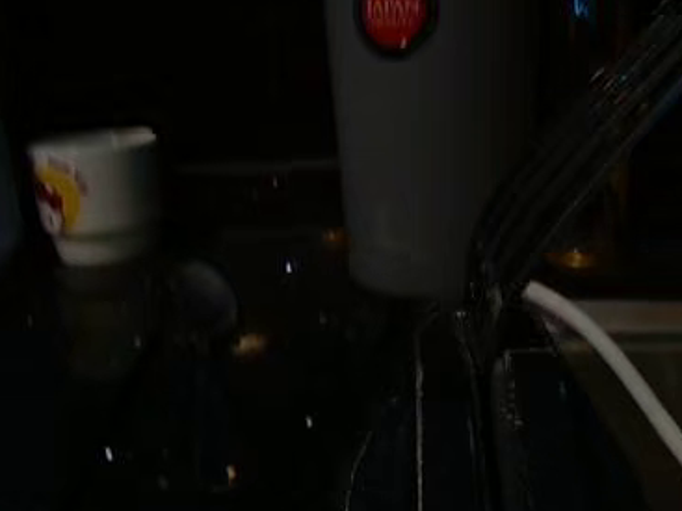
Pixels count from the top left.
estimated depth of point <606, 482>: 7 cm
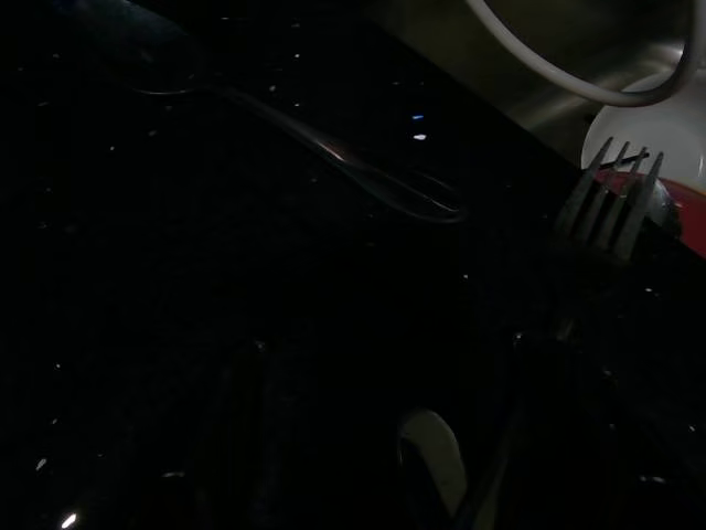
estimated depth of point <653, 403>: 12 cm
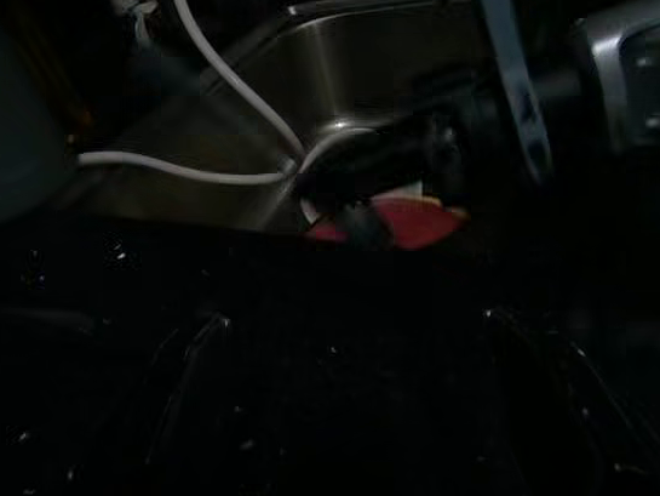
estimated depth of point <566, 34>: 21 cm
